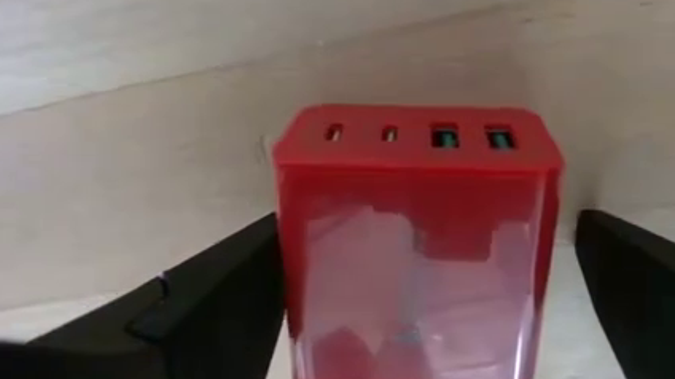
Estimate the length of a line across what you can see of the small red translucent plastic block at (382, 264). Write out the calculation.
Physical size ≈ 4.2 cm
Endpoints: (283, 261), (547, 270)
Size in pixels = √((547 − 283)² + (270 − 261)²) = 264 px
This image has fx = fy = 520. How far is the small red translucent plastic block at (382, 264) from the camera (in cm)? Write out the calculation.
Distance from the camera = focal length × physical size ÷ size in pixels = 520 × 4.2 ÷ 264 = 8.3 cm
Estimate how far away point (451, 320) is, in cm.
8.5
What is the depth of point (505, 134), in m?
0.09
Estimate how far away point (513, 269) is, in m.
0.08
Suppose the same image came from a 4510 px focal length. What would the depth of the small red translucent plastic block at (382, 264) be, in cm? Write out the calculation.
Distance from the camera = focal length × physical size ÷ size in pixels = 4510 × 4.2 ÷ 264 = 71.8 cm
